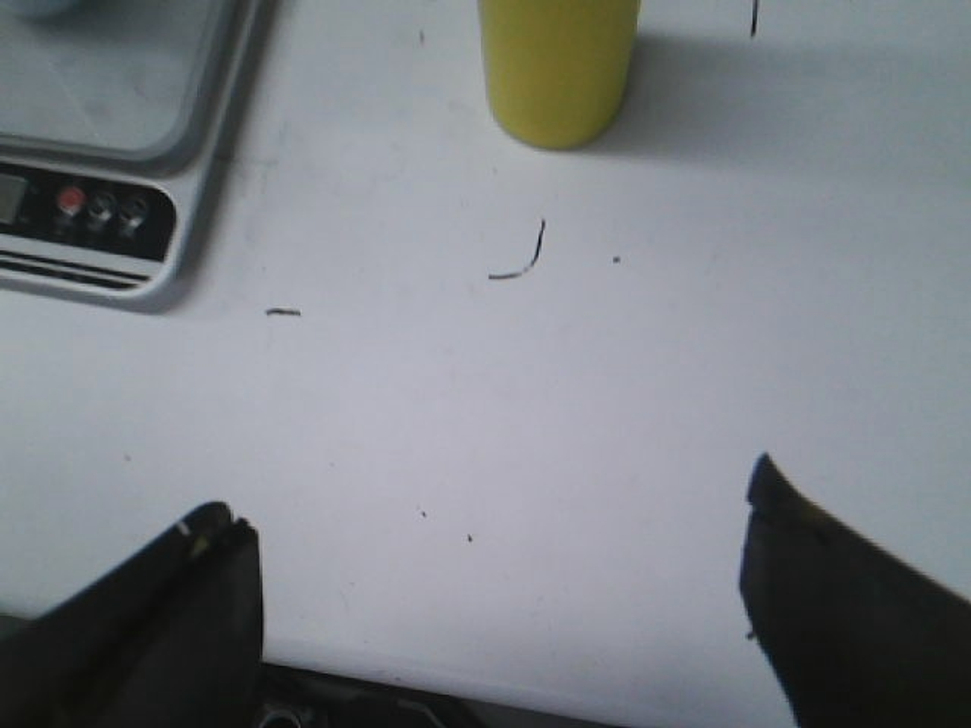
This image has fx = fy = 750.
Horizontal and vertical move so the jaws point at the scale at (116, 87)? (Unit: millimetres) The sideways and vertical offset from the gripper's axis to the scale is 162mm left and 62mm up.
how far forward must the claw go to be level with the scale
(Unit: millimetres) The gripper's remaining advance to be level with the scale is 245mm.
